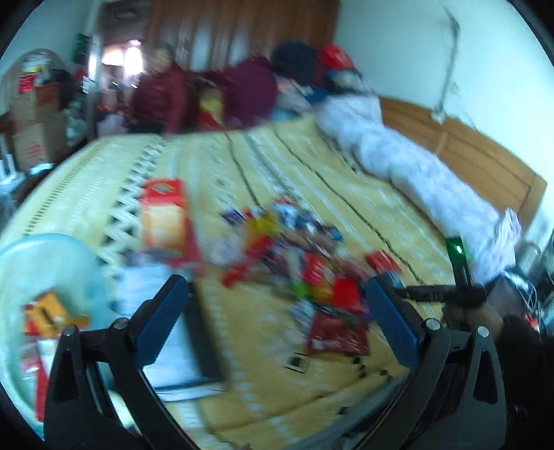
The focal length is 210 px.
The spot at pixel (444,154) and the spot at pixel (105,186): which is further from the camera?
the spot at pixel (444,154)
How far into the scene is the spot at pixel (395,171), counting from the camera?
approx. 798mm
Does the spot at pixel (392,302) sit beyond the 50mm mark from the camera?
yes
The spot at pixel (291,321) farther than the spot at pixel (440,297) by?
approx. 139mm
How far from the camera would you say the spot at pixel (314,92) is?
approx. 1516mm
